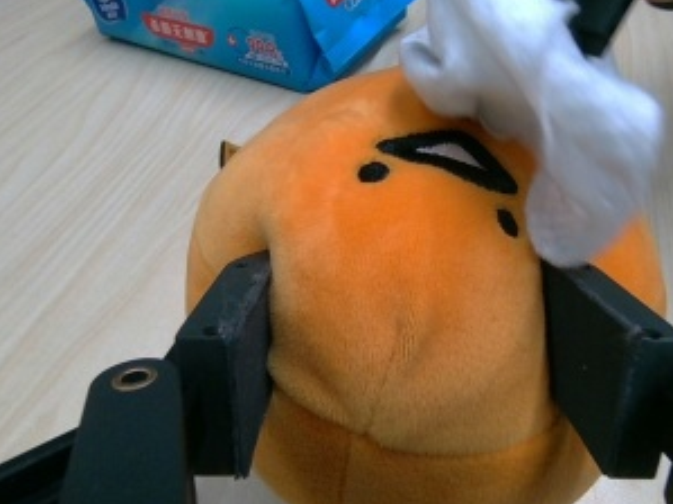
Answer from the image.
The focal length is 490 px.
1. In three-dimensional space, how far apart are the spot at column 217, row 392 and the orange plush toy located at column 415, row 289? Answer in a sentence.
Measured in 3D, the distance from the spot at column 217, row 392 to the orange plush toy located at column 415, row 289 is 0.034 m.
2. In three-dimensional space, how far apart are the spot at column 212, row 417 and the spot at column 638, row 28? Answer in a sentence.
Measured in 3D, the distance from the spot at column 212, row 417 to the spot at column 638, row 28 is 0.383 m.
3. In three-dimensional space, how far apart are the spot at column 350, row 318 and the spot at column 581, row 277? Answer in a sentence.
Measured in 3D, the distance from the spot at column 350, row 318 to the spot at column 581, row 277 is 0.039 m.
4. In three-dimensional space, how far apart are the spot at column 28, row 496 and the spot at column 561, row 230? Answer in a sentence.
Measured in 3D, the distance from the spot at column 28, row 496 to the spot at column 561, row 230 is 0.084 m.
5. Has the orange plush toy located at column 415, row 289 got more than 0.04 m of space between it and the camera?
Yep
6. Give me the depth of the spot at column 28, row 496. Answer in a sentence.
Measured from the camera, the spot at column 28, row 496 is 0.063 m away.
